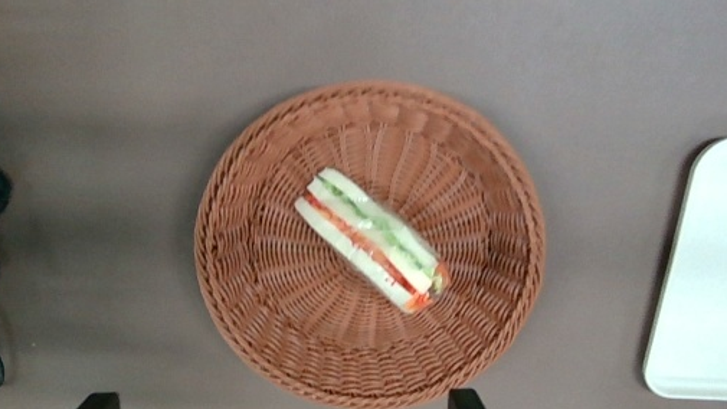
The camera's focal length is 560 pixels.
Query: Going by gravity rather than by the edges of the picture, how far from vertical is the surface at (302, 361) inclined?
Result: 30 deg
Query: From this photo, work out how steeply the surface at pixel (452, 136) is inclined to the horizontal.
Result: 61 deg
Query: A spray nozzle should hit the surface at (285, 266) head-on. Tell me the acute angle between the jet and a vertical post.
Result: 2 deg
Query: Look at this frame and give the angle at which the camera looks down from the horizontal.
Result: 74 deg
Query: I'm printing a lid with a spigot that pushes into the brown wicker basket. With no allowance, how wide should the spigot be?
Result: 273 mm
